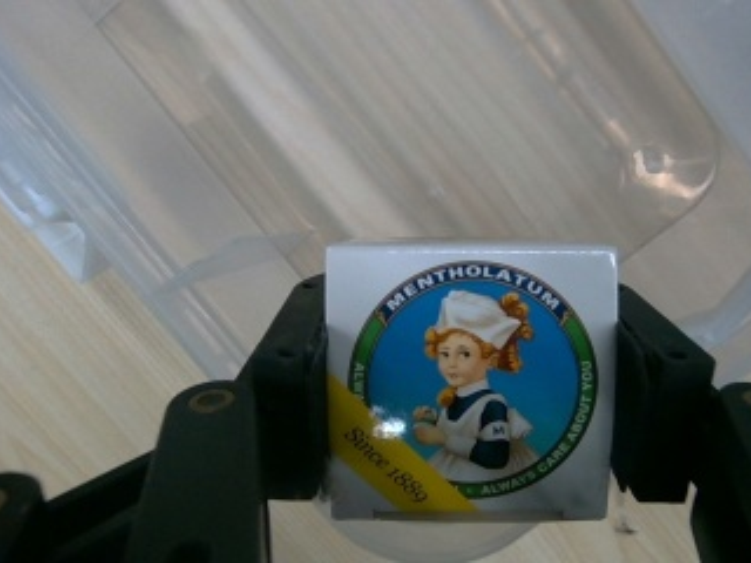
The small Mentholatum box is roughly 4.5cm across.
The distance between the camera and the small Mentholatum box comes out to 8.0cm.
